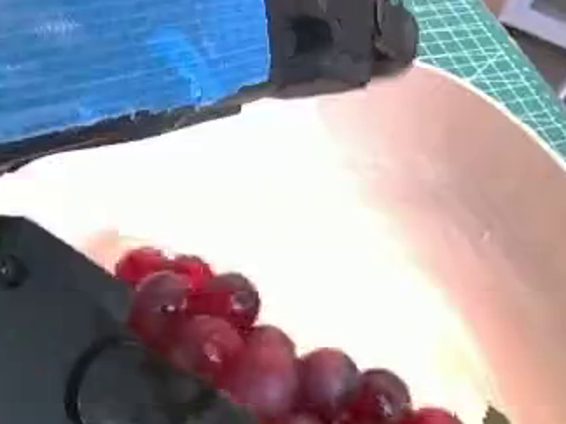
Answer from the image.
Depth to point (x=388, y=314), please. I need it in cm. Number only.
25.5
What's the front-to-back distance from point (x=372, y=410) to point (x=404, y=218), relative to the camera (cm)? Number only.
8.5
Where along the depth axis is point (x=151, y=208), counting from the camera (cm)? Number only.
25.8
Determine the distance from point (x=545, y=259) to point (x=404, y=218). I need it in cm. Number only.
5.6
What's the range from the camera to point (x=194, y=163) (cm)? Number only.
26.1
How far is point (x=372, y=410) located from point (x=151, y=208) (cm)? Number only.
11.6
